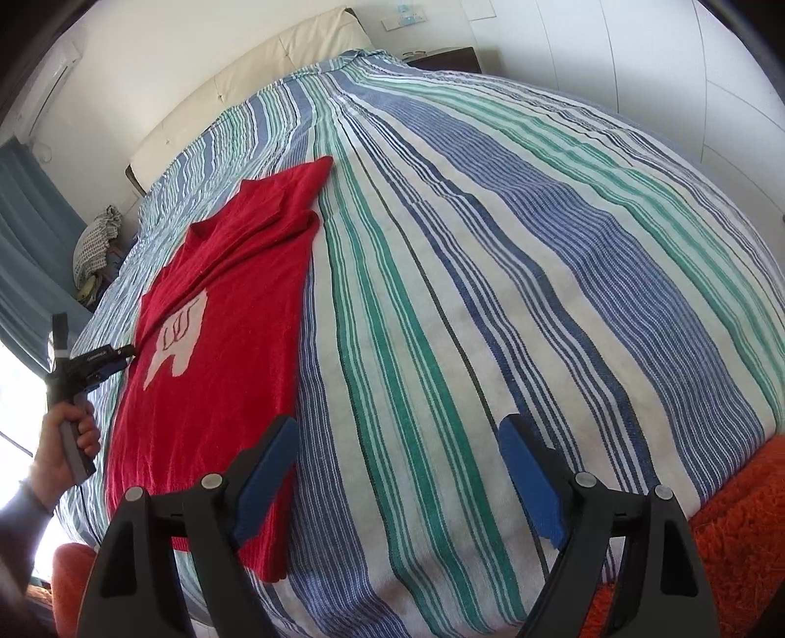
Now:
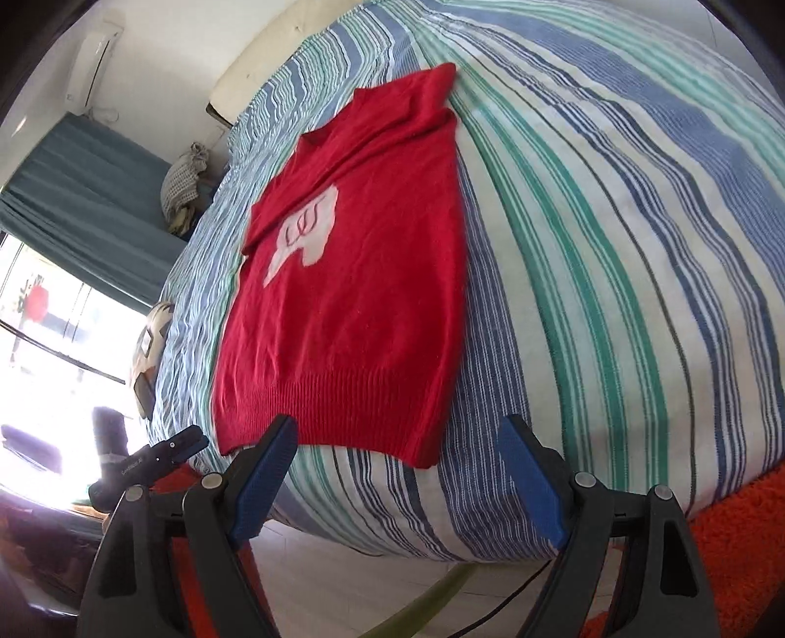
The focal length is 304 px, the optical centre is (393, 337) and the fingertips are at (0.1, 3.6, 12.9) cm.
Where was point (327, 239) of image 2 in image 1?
[192, 350]
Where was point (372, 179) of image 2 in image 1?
[234, 288]
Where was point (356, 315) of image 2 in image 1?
[209, 436]
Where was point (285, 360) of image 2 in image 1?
[158, 471]
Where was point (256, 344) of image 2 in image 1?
[137, 448]
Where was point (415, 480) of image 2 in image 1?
[274, 589]
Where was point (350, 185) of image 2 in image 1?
[217, 292]
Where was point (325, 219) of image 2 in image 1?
[194, 326]
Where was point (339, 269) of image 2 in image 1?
[199, 385]
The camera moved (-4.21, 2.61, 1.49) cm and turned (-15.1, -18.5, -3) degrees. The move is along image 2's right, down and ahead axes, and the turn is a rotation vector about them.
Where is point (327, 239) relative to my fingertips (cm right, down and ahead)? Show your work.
In image 1: (192, 350)
Lens distortion: too large to triangulate
Depth by eye ≈ 26.8 cm
Right of the camera ≈ -6.2 cm
Down from the camera ≈ -9.1 cm
Offset = (right, down, depth) - fingertips = (-6.2, -9.1, 26.8) - (0.1, 3.6, 12.9) = (-6.3, -12.7, 13.9) cm
Between the fingers? no
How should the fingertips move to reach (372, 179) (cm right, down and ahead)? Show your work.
In image 1: (234, 288)
Lens distortion: too large to triangulate
Depth by eye ≈ 25.8 cm
Right of the camera ≈ -2.0 cm
Down from the camera ≈ -14.9 cm
Offset = (right, down, depth) - fingertips = (-2.0, -14.9, 25.8) - (0.1, 3.6, 12.9) = (-2.1, -18.5, 12.9) cm
Between the fingers? no
